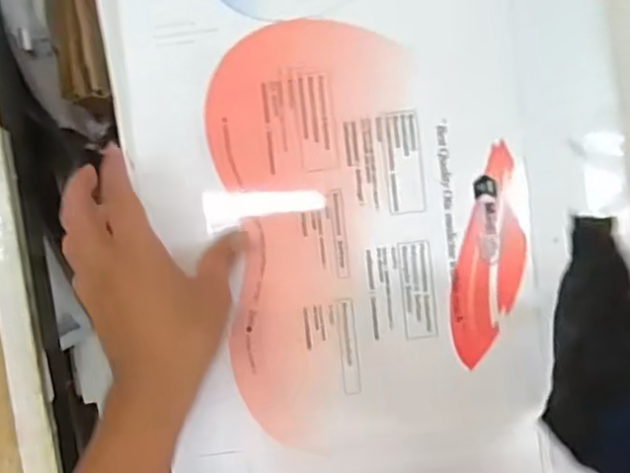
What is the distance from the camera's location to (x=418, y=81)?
0.501 meters

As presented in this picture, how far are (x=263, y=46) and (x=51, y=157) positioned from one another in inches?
12.81

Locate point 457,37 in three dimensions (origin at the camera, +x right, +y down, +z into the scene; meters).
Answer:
(0.098, -0.138, 0.511)

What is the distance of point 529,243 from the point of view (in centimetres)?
49.5

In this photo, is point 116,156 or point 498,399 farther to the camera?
point 498,399

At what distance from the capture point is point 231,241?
17.19 inches

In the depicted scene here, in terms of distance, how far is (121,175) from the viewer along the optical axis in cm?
41.6

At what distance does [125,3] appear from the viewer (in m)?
0.488

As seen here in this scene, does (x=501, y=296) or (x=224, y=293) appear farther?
(x=501, y=296)

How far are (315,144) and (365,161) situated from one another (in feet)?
0.124

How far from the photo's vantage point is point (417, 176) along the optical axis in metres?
0.489

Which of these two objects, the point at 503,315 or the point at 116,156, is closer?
the point at 116,156

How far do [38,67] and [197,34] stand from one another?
0.608ft

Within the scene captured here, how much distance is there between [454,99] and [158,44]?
0.709 feet

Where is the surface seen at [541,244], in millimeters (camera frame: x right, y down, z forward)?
(160, 10, 495)

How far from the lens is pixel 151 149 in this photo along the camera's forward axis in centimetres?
47.6

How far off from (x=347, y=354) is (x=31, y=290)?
264mm

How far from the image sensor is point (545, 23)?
1.694ft

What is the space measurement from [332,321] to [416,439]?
10.8 cm

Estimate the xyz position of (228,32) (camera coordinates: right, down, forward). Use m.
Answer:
(-0.065, -0.143, 0.490)

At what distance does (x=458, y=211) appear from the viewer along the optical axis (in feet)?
1.606
